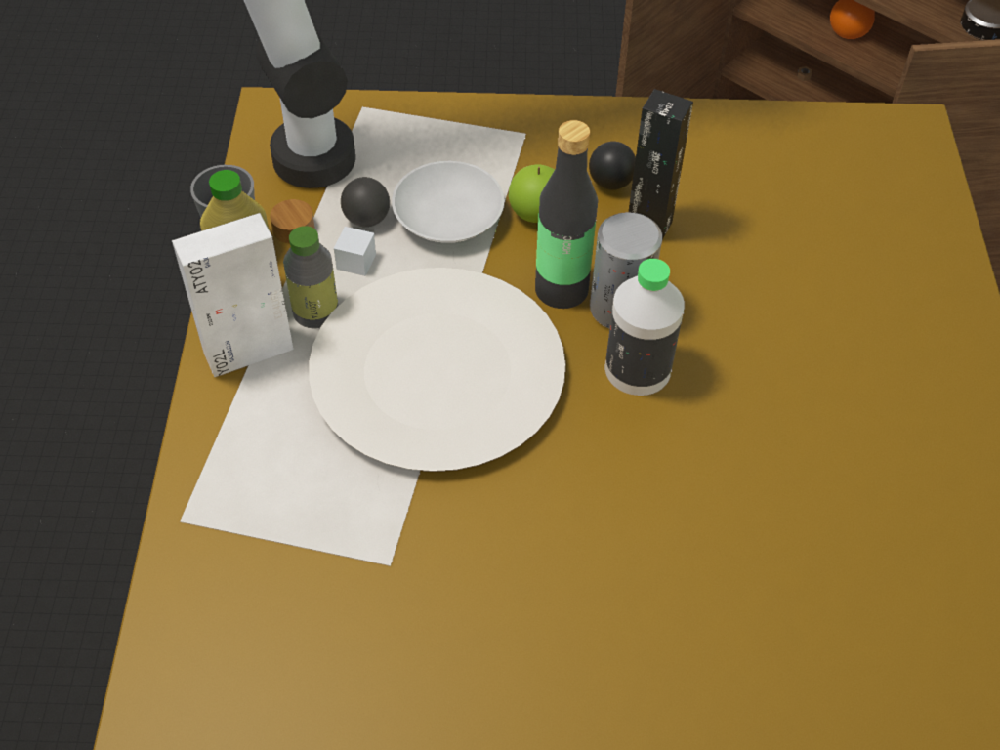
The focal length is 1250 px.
> Can you measure the cube at (354, 251) to point (879, 710), in m? Tell me briefly.
0.71 meters
> How far away from the viewer does the cube at (354, 251) sit, in m? Tell me briefly.
Somewhere near 1.37 meters.
> Along the optical axis, what's the offset from point (721, 524) to point (347, 135), in m? Tell me briefly.
Roughly 0.27 meters farther from the camera.
> Please tell me the depth of the ball at (364, 201) as seen from the camera. Measure in m. Tell me briefly.
The ball at (364, 201) sits about 1.40 meters away.
> What depth does the camera see point (648, 389) at, in m? Tell me briefly.
1.30 meters, roughly.
> How much distance separates the camera from the bottle at (644, 330), in m? Tell me briefly.
The depth is 1.22 meters.
> What's the depth of point (296, 102) in this frame, in m? Tell me briefly.
That's 1.37 meters.
> What's the depth of point (642, 236) in this frame, in m? Tell me briefly.
Estimated at 1.27 meters.
